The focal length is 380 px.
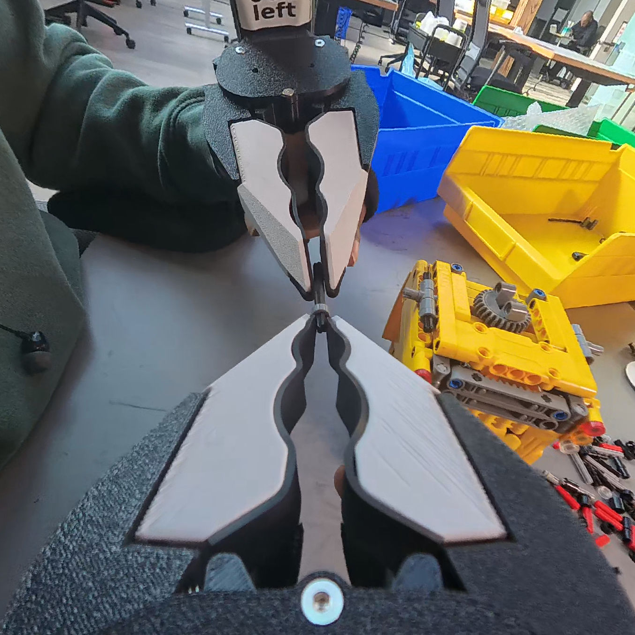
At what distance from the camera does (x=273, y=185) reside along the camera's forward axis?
18.8cm

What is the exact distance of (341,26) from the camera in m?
3.943

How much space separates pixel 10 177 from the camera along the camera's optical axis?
0.703 ft

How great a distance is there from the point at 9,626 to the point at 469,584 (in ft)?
0.216

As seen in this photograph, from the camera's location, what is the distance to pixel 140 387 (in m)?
0.233

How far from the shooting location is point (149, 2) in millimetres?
4776

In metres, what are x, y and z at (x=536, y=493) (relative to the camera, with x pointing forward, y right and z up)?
(0.066, 0.041, -0.033)

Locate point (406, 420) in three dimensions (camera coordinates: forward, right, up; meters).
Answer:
(0.085, 0.021, -0.024)

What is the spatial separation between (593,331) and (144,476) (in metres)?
0.452

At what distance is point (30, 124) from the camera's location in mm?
326

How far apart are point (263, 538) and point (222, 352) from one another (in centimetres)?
21.0

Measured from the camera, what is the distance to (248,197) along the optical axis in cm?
18.7

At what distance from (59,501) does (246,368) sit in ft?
0.480

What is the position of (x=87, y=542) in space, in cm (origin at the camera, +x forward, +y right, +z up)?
(6.0, -3.8, -3.7)

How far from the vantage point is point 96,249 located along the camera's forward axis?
324 millimetres

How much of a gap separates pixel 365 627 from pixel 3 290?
22.3 centimetres

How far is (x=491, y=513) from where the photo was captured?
0.063 meters
